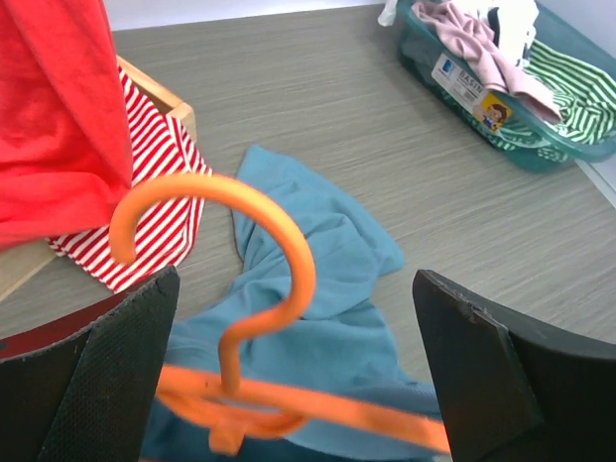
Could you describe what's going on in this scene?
Two black gripper fingers frame an orange clothes hanger, with a rumpled blue cloth lying on a grey wood-grain surface behind it. On the left, red fabric and a red-and-white striped cloth drape over a light wooden piece. In the upper right corner, a teal basket holds pink, white and green-patterned fabrics.
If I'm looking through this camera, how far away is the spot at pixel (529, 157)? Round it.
55 cm.
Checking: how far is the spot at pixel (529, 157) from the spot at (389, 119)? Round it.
21 cm.
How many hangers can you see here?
Just one
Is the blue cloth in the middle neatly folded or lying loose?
It is lying loose and rumpled on the surface.
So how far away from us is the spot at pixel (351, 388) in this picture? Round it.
34 cm.
